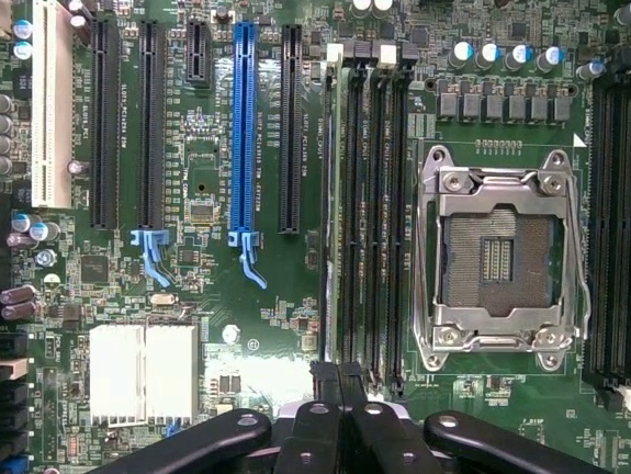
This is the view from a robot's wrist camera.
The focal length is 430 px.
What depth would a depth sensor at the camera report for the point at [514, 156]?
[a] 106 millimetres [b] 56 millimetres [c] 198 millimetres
c
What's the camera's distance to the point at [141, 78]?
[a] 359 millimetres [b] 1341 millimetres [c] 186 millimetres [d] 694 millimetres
c
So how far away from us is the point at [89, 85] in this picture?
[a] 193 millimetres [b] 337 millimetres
a
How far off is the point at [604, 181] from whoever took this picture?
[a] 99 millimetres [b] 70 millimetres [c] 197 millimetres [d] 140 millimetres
c
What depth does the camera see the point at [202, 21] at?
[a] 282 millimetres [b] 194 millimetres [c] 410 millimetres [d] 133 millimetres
b
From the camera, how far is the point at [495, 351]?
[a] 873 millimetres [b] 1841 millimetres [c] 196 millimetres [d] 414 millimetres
c
